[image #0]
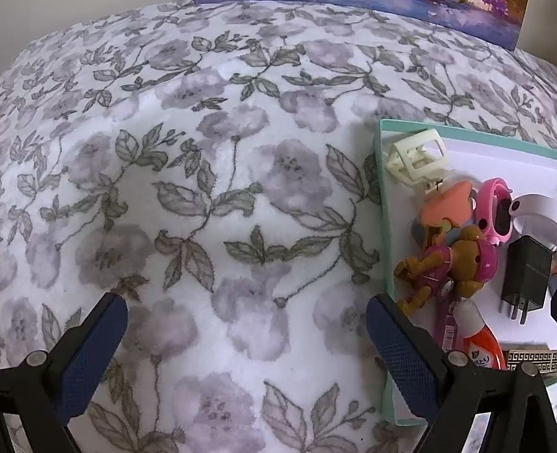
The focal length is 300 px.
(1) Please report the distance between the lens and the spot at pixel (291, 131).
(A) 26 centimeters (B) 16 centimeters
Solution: (A)
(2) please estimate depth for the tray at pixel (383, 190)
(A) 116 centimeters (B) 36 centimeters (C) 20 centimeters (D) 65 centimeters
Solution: (C)
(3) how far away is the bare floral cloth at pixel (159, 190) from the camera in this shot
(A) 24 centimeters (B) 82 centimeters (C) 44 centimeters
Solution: (A)
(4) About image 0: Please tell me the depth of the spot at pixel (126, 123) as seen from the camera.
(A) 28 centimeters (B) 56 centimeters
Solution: (A)
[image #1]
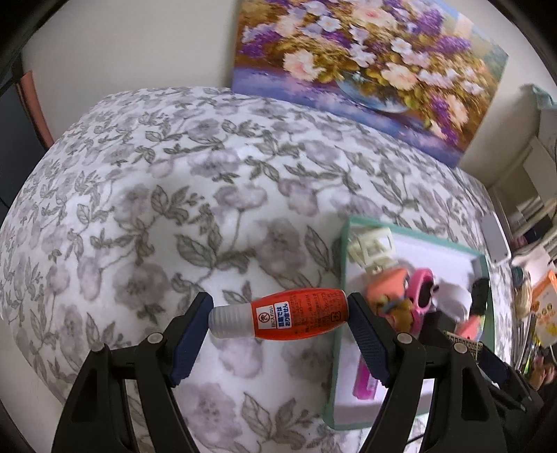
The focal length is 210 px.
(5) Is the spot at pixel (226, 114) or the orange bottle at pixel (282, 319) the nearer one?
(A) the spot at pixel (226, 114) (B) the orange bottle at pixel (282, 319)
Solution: (B)
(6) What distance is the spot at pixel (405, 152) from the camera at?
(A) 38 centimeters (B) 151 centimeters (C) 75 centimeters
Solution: (A)
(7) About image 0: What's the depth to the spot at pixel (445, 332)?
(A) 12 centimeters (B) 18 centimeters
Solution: (B)
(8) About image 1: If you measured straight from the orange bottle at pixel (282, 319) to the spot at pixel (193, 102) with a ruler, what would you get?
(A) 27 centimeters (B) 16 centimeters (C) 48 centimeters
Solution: (C)
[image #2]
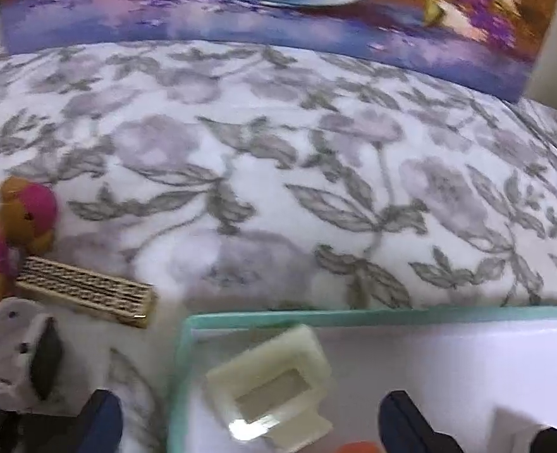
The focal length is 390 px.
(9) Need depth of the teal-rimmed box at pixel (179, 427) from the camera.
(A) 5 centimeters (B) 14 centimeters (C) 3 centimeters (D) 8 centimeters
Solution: (B)
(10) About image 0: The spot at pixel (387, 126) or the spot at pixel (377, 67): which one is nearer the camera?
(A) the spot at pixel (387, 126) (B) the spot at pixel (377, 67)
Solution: (A)
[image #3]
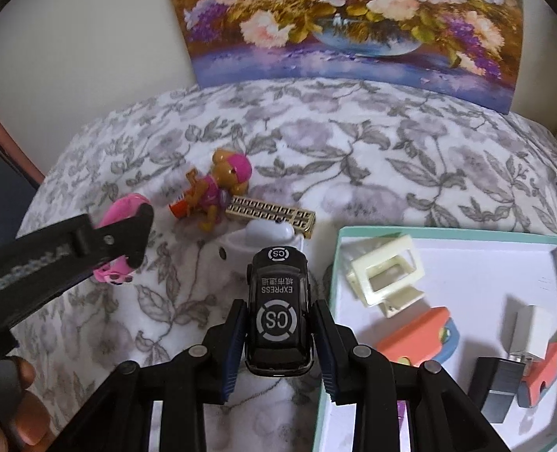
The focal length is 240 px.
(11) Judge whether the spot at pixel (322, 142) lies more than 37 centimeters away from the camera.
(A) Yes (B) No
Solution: (B)
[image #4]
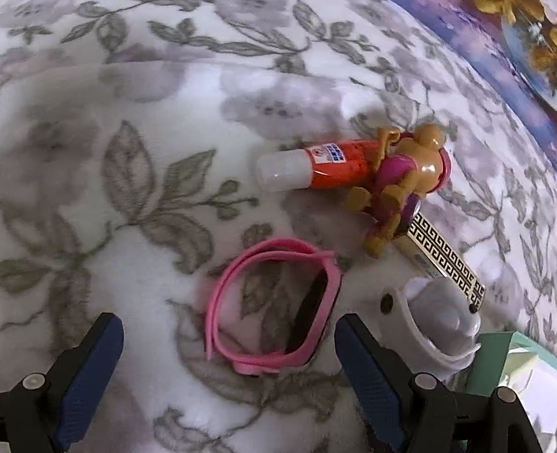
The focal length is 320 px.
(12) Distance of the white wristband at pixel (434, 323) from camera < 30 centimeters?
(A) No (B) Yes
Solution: (B)
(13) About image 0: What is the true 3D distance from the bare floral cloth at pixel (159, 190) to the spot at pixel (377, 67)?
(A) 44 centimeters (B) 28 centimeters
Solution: (B)
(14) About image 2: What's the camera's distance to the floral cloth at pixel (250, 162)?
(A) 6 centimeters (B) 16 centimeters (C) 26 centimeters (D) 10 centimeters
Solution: (C)
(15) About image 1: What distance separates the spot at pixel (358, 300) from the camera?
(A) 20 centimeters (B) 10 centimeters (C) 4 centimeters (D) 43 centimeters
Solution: (B)
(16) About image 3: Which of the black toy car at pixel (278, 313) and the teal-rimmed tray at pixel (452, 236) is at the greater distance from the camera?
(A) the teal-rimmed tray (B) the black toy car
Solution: (A)
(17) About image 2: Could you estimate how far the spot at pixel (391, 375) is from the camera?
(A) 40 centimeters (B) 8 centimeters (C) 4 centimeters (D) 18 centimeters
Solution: (D)
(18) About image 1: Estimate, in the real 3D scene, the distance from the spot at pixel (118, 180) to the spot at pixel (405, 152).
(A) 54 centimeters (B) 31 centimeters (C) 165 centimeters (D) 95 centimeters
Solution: (A)
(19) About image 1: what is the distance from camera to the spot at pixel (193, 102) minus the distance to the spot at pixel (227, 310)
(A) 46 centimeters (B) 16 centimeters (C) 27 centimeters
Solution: (C)
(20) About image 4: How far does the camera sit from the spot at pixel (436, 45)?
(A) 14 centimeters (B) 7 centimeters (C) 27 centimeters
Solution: (C)
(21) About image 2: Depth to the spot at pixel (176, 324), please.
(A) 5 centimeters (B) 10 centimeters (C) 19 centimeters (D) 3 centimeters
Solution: (C)
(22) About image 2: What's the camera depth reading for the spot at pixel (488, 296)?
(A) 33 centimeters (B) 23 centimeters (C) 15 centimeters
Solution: (B)
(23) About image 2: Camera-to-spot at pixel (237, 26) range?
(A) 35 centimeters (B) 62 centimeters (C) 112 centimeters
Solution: (A)
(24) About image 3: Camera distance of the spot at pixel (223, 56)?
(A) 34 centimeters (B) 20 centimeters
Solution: (A)
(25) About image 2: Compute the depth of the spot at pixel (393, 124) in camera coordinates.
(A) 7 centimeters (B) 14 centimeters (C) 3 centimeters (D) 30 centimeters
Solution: (D)
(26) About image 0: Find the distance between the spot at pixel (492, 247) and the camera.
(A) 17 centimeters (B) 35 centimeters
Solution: (A)
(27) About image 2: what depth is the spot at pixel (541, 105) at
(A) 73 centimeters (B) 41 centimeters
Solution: (B)
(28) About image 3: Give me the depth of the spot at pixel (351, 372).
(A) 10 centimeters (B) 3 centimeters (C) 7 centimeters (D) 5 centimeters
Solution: (C)
